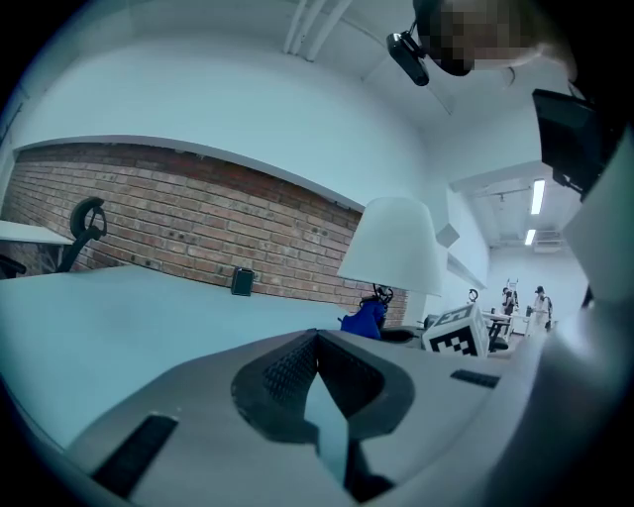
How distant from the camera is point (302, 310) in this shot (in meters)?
0.705

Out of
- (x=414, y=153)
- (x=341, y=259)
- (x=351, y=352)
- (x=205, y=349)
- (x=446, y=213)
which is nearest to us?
(x=351, y=352)

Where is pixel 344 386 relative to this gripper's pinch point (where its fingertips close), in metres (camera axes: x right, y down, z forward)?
(0.010, 0.030, -0.035)

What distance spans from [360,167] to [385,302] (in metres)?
1.012

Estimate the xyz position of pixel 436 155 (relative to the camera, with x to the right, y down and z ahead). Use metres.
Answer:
(1.531, -1.257, 1.386)

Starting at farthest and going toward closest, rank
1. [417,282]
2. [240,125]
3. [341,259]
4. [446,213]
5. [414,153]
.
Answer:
[414,153] > [446,213] > [341,259] > [240,125] > [417,282]

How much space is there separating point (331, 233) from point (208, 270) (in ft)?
2.583

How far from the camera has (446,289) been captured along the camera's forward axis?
67.01 inches

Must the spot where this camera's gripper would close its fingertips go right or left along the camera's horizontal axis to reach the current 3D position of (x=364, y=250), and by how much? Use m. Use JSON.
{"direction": "right", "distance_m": 0.076}

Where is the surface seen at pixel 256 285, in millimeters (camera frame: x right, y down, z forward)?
(-340, 178, 807)

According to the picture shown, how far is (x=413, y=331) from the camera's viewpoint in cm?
22.1

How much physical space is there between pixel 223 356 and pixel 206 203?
911 mm

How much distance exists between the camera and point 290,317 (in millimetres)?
574

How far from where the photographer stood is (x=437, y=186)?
1.292m

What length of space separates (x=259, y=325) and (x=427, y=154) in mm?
2511

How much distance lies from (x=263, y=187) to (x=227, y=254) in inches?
17.53

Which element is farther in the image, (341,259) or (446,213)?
(446,213)

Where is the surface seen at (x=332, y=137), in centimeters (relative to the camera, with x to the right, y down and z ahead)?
(11.4, -81.6, 87.7)

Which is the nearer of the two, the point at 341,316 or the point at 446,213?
the point at 341,316

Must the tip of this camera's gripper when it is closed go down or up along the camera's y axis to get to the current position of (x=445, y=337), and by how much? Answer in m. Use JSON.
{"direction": "down", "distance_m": 0.040}

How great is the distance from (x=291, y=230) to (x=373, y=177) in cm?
74.4

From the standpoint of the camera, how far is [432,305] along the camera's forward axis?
49.94 inches

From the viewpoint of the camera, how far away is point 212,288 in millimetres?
652

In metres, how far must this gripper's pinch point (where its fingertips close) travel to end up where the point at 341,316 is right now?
0.689

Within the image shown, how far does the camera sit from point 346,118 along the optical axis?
0.940m

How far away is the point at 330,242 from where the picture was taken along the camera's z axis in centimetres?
101.2
